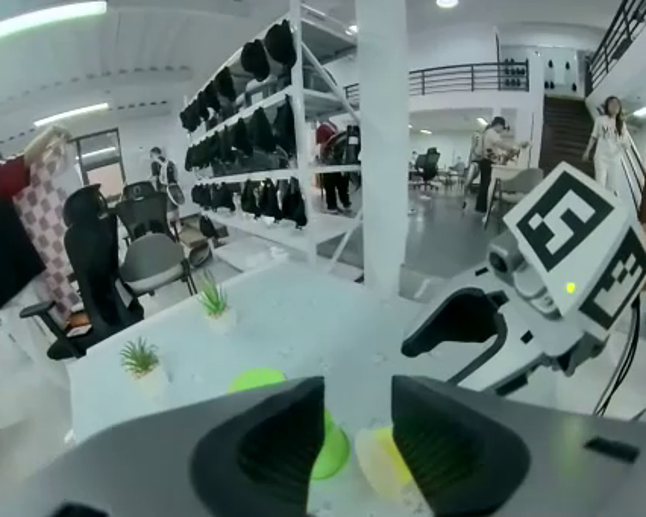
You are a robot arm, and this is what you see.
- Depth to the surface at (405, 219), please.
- 150 centimetres
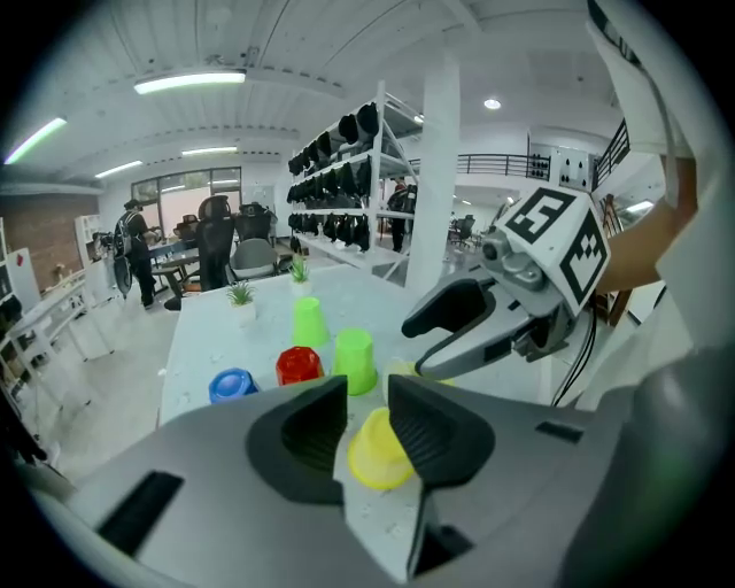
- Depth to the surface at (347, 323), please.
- 37 centimetres
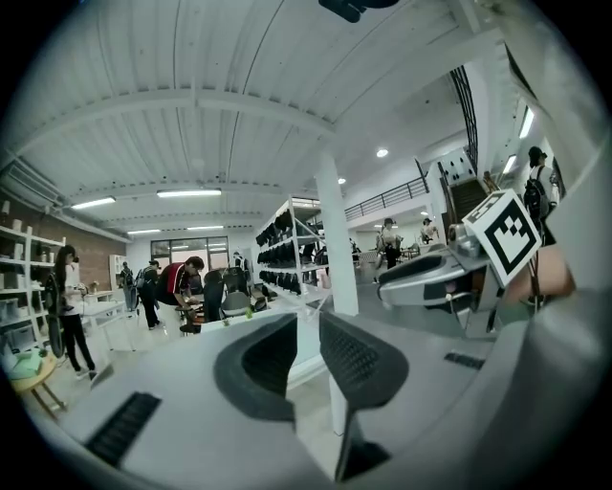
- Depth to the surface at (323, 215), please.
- 195 centimetres
